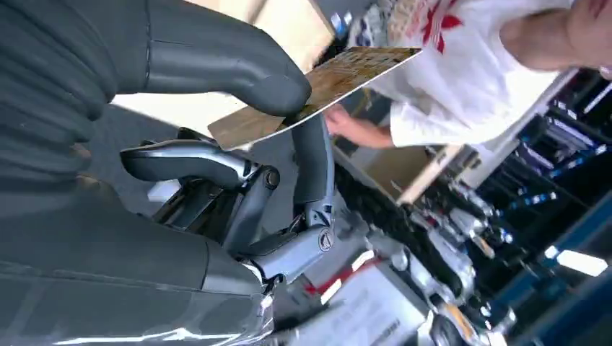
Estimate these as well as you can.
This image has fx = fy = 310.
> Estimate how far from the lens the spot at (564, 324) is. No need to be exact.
326 cm
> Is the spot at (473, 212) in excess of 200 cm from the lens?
yes
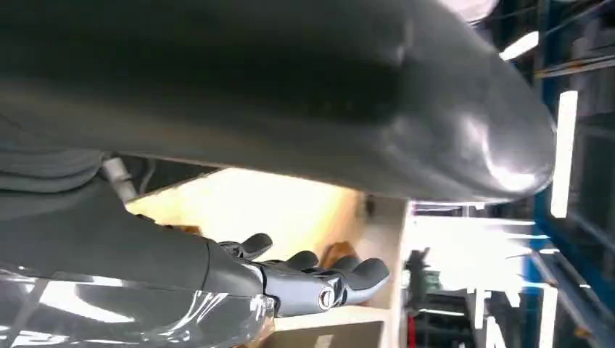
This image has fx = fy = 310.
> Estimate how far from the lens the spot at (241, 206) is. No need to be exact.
53 cm
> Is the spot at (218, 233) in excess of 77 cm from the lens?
no
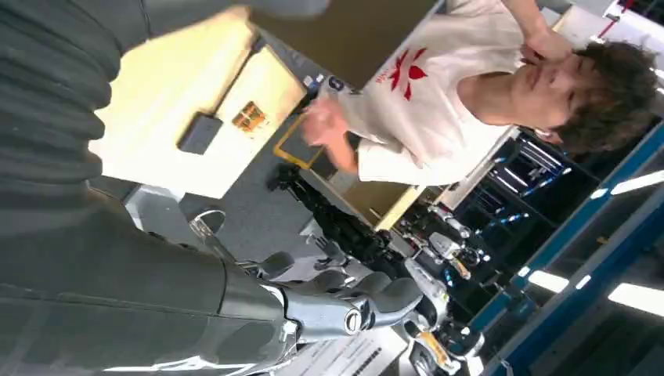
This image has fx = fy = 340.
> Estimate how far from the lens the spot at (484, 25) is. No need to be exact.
83 cm
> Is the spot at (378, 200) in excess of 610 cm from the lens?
no
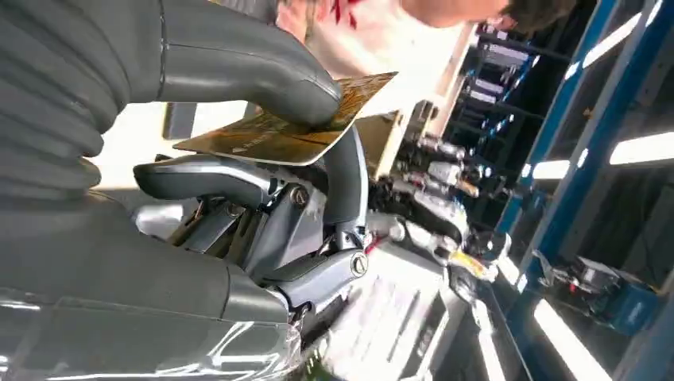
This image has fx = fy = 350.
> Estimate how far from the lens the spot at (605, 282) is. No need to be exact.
184 cm
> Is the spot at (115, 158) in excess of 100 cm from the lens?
no
